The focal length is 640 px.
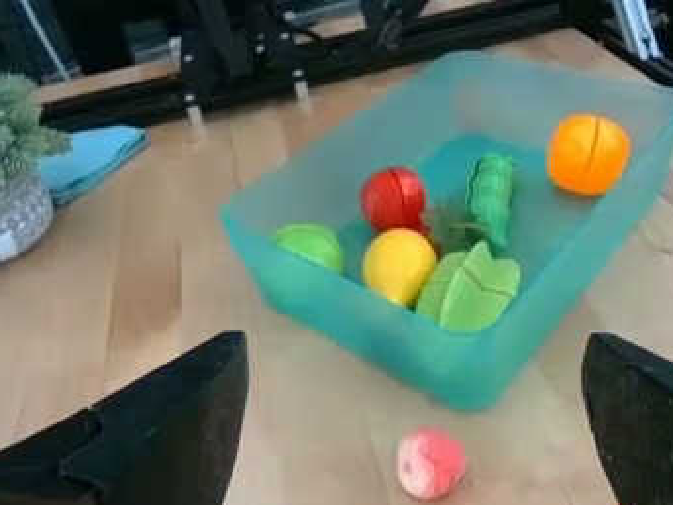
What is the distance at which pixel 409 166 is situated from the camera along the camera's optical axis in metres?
0.48

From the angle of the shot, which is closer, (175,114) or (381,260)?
(381,260)

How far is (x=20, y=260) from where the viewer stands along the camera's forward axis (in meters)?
0.48

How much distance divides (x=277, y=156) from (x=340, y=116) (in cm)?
7.8

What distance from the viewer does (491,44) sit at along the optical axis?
2.139 ft

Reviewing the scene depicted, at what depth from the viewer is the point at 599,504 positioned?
267 millimetres

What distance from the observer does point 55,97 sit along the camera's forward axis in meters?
0.70

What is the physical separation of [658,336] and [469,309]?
105 millimetres

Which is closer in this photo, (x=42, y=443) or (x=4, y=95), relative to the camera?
(x=42, y=443)

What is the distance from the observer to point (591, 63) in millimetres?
590

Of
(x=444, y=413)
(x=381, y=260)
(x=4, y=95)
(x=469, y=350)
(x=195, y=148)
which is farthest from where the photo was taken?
(x=195, y=148)

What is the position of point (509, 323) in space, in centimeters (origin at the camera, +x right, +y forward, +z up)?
(7.7, 28.0, -3.1)

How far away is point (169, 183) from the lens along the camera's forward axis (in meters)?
0.54

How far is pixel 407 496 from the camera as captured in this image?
28.6 centimetres

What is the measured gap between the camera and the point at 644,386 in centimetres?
8.6

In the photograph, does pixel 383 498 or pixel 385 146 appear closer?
pixel 383 498

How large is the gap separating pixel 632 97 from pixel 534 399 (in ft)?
0.76

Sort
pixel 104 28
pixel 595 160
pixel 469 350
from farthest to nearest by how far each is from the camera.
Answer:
pixel 104 28 → pixel 595 160 → pixel 469 350

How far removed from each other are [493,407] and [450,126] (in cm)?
26.1

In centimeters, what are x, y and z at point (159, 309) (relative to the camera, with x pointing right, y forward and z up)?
(-11.3, 41.4, -3.7)

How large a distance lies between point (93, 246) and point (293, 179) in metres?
0.18

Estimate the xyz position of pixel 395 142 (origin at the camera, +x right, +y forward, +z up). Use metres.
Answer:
(0.043, 0.462, 0.080)

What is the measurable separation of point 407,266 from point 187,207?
21.9cm
